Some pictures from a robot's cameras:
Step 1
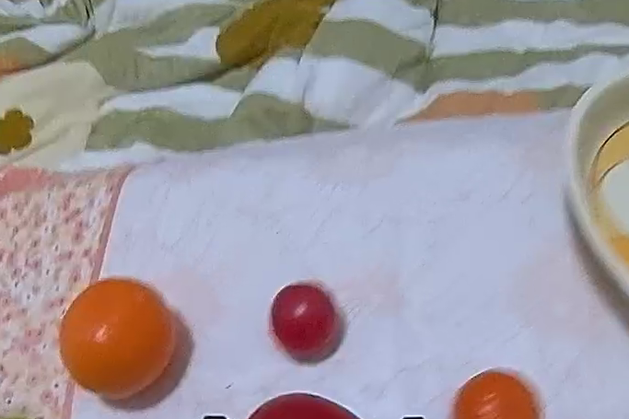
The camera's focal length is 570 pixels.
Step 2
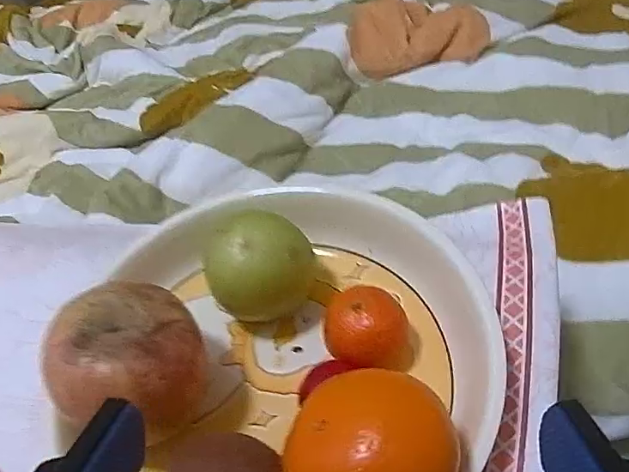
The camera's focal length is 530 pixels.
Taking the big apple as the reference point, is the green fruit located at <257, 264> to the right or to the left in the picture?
right
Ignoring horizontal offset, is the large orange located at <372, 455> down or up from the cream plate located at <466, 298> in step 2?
down
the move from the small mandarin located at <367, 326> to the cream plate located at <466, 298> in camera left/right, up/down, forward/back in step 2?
42mm to the right; 11mm up; 6mm forward
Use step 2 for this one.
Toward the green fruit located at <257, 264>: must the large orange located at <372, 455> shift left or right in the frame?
left
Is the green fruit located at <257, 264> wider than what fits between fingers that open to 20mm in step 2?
yes
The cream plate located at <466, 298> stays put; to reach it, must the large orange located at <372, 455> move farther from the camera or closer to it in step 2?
farther
